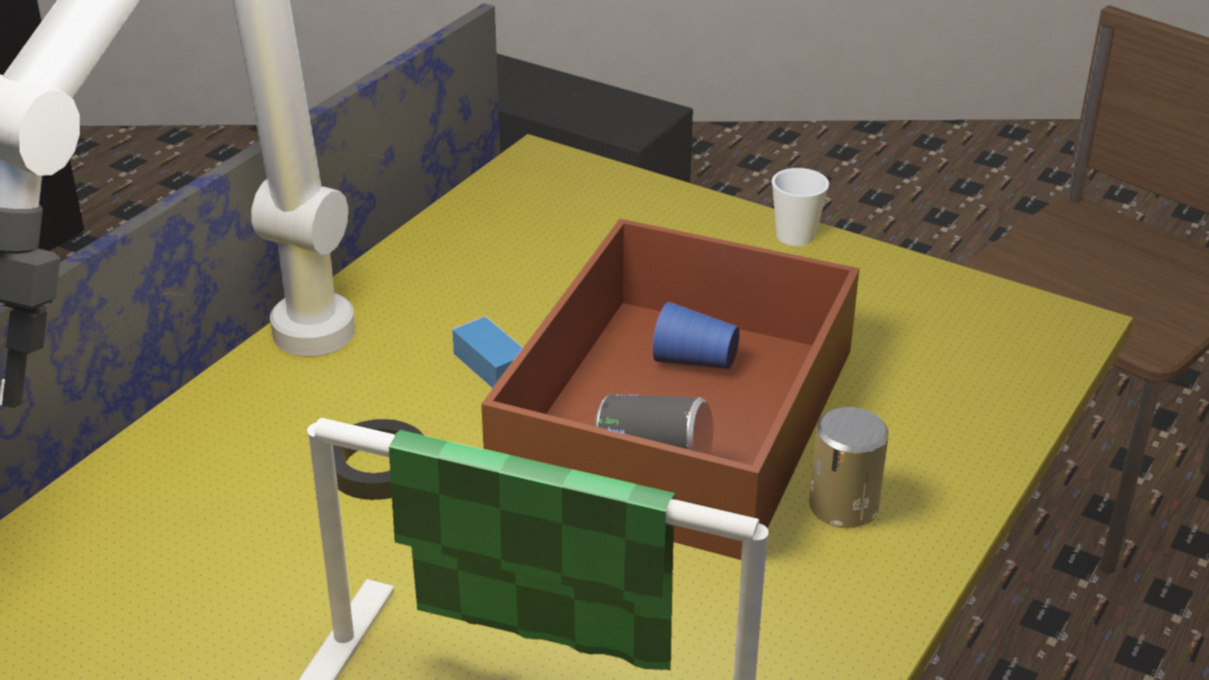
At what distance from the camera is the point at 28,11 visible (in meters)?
3.615

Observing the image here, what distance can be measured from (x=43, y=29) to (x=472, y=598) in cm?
63.8

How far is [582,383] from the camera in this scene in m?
1.955

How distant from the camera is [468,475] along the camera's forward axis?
1.413 metres

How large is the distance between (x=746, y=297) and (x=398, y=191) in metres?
0.570

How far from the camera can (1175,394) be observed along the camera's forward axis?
3463 mm

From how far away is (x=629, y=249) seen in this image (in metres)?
2.044

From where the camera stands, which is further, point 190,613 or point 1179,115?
point 1179,115

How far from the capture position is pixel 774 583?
1687 millimetres

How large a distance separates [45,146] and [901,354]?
3.378ft

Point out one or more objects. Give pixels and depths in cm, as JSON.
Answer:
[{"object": "block", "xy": [485, 348], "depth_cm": 195.3}]

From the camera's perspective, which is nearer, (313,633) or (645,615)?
(645,615)

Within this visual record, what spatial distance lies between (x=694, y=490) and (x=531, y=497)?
0.322m

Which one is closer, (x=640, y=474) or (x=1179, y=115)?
(x=640, y=474)

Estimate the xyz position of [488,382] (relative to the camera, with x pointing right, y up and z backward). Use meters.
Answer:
(-0.135, -0.050, -1.954)

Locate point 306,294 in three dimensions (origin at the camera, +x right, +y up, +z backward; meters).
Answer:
(-0.351, 0.054, -1.969)

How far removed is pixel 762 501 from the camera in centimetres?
169.5

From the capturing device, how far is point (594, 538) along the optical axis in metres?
1.403
